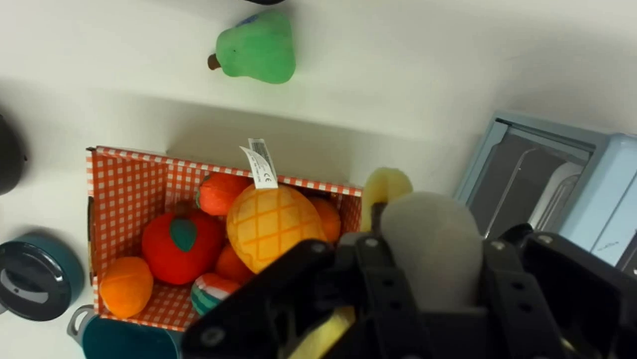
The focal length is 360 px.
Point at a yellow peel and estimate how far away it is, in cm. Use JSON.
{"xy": [390, 181], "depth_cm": 17.8}
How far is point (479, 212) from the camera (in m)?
0.354
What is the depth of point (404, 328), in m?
0.079
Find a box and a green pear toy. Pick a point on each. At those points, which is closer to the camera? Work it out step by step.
Box: at (130, 185), depth ≈ 38.3 cm
Green pear toy: at (261, 47), depth ≈ 33.6 cm
Compare the depths: 33.6 < 38.3
Closer: green pear toy
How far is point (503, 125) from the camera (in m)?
0.335
